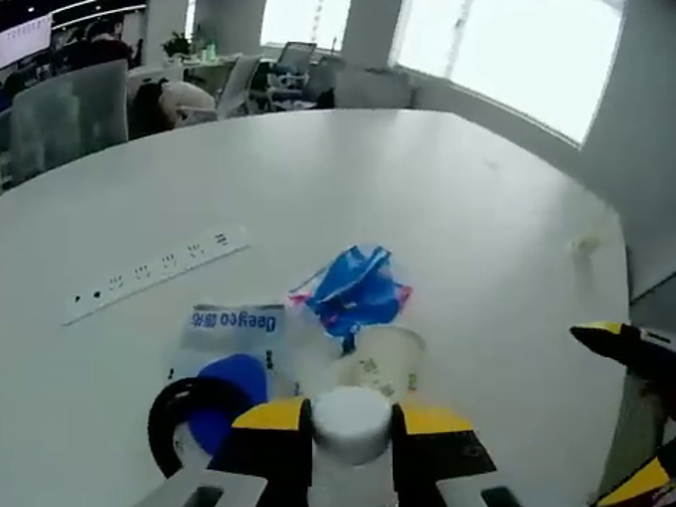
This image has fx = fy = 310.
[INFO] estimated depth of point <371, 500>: 19.9 cm
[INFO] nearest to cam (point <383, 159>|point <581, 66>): Point <383, 159>
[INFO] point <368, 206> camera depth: 51.3 cm
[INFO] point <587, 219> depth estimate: 62.1 cm
